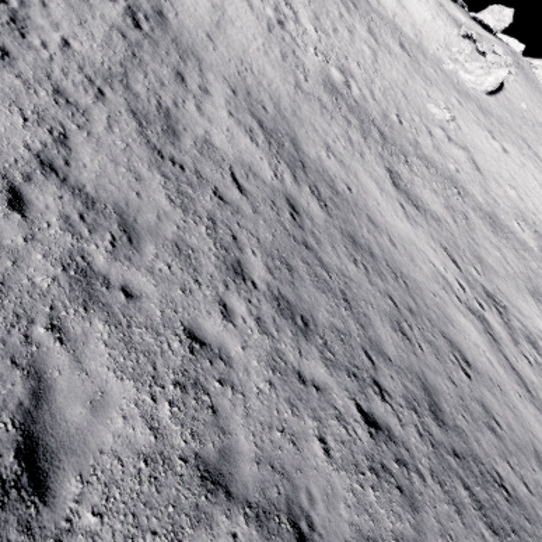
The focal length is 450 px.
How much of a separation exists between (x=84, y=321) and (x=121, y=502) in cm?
242

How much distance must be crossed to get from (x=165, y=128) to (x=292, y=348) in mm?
6164

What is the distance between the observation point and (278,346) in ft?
29.6

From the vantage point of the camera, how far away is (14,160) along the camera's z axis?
724 centimetres

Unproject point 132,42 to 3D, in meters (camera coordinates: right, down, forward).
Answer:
(-3.93, -6.48, 11.79)

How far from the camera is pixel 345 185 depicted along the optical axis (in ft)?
53.0

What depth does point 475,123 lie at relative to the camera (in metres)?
31.3

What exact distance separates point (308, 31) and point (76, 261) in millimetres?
20982

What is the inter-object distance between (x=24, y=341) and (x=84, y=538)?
2.42 meters

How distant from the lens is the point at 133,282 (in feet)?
24.7

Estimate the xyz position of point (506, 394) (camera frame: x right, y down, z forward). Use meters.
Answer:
(6.95, 3.56, 14.47)

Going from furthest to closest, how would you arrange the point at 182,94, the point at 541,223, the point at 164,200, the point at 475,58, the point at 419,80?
the point at 475,58, the point at 419,80, the point at 541,223, the point at 182,94, the point at 164,200

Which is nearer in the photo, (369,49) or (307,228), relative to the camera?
(307,228)

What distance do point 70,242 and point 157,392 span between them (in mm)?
2780

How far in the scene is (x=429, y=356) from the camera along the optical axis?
1275cm

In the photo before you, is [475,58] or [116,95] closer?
[116,95]

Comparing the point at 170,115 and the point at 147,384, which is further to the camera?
the point at 170,115

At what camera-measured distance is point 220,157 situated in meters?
11.7

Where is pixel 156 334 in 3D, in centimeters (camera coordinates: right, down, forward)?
(-187, 98, 724)

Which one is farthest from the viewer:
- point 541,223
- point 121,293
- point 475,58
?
point 475,58

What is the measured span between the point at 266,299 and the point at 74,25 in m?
8.43

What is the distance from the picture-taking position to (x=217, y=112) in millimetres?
12958

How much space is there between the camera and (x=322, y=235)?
13.0 metres
